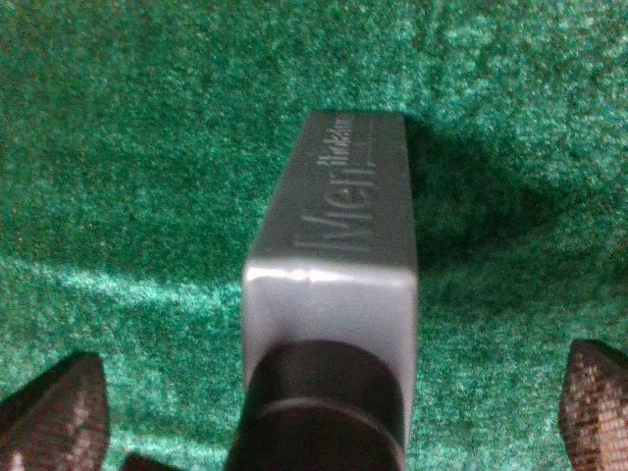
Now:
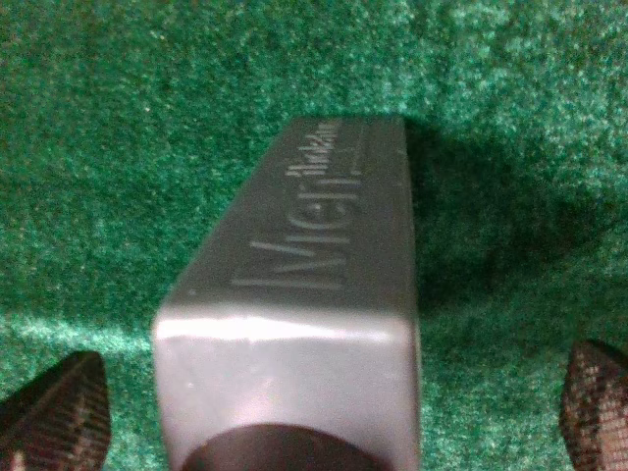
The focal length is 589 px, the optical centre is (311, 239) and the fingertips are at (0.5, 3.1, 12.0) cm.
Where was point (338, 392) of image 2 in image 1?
[367, 320]
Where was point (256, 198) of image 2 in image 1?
[299, 182]
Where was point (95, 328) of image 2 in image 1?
[133, 280]
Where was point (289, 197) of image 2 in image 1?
[324, 182]
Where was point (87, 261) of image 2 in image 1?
[129, 223]
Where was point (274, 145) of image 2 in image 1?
[302, 136]
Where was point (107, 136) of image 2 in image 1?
[154, 119]
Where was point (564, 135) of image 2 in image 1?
[531, 136]
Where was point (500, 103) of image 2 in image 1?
[482, 107]
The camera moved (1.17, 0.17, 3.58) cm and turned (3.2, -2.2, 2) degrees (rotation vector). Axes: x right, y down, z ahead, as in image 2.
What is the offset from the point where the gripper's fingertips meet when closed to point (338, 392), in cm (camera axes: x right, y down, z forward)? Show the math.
Match in image 1: (367, 320)
Lens distortion: small
Without the rotation = (367, 320) rotated by (-3.2, 2.2, -2) degrees = (394, 352)
Parallax in x = 394 - 338 = 56 px
Pixels from centre = 394 - 311 = 83 px
Depth = (focal length · move right - pixels from centre · move ahead) / parallax = (589 · 1.17 - 83 · 3.58) / 56 = (689.13 - 297.14) / 56 = 391.99 / 56 = 7.0 cm
Right of the camera = (x - centre x) · depth / focal length = (338 - 311) · 7.0 / 589 = 0.3 cm
Down from the camera = (y - centre y) · depth / focal length = (392 - 239) · 7.0 / 589 = 1.8 cm
Offset = (right, down, depth) - fingertips = (0.3, 1.8, 7.0) - (0.5, 3.1, 12.0) = (-0.2, -1.3, -5.0) cm
Between the fingers? no
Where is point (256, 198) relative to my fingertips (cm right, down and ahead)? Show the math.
Match in image 1: (299, 182)
Lens distortion: small
Without the rotation = (299, 182) rotated by (-3.2, 2.2, -2) degrees = (320, 215)
Parallax in x = 320 - 256 = 64 px
Pixels from centre = 320 - 311 = 9 px
Depth = (focal length · move right - pixels from centre · move ahead) / parallax = (589 · 1.17 - 9 · 3.58) / 64 = (689.13 - 32.22) / 64 = 656.91 / 64 = 10.3 cm
Right of the camera = (x - centre x) · depth / focal length = (256 - 311) · 10.3 / 589 = -1.0 cm
Down from the camera = (y - centre y) · depth / focal length = (198 - 239) · 10.3 / 589 = -0.7 cm
Offset = (right, down, depth) - fingertips = (-1.0, -0.7, 10.3) - (0.5, 3.1, 12.0) = (-1.5, -3.8, -1.7) cm
Between the fingers? no
